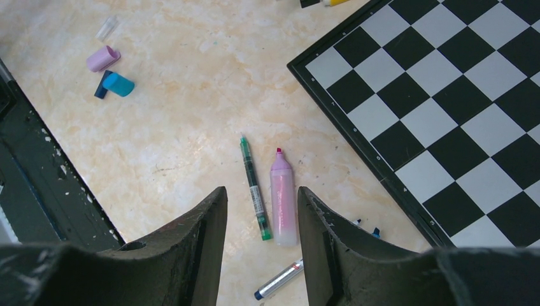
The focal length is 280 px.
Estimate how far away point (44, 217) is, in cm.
37.0
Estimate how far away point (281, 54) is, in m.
0.333
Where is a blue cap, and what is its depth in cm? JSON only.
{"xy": [117, 83], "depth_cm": 36.0}
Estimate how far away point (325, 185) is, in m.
0.291
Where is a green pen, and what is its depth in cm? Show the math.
Location: (248, 162)
Opposite edges: (241, 137), (267, 239)
Size in pixels = √((267 − 241)² + (239 − 137)²) = 105 px
Physical size ≈ 11.7 cm
Distance = focal length × physical size ÷ size in pixels = 280 × 11.7 ÷ 105 = 31.2 cm
